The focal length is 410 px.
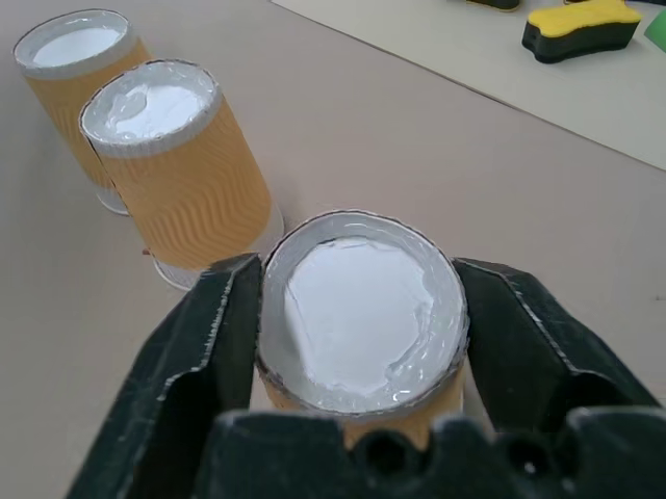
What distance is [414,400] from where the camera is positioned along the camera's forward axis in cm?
8.3

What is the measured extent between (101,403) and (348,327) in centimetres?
13.5

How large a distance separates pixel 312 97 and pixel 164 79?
0.140 meters

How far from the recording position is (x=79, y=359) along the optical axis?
7.28 inches

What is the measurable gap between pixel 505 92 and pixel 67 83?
0.253 metres

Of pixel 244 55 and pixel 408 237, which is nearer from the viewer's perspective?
pixel 408 237

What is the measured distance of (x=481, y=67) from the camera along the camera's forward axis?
0.950ft

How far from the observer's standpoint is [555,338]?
0.208 ft

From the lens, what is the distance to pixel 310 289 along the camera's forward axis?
10.2 centimetres

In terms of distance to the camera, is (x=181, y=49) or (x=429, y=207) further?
(x=181, y=49)

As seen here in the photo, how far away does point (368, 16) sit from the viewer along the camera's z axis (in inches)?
13.64

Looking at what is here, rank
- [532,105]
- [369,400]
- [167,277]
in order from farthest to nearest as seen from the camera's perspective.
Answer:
1. [532,105]
2. [167,277]
3. [369,400]

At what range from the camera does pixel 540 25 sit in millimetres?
279

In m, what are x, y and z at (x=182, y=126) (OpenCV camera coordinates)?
(-0.050, -0.042, 0.142)

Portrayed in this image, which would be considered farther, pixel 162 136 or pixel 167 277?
pixel 167 277

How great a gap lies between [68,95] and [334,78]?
17.5 cm

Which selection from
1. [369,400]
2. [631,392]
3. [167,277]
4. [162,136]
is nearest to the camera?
[631,392]

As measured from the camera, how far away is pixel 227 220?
0.570ft

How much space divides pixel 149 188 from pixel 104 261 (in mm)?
86

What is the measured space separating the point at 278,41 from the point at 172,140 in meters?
0.235

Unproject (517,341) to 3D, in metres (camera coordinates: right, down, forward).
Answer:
(0.033, 0.016, 0.071)

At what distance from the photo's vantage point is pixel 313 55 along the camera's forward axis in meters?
0.318

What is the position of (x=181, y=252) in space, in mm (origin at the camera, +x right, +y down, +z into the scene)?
(-63, 2, 178)
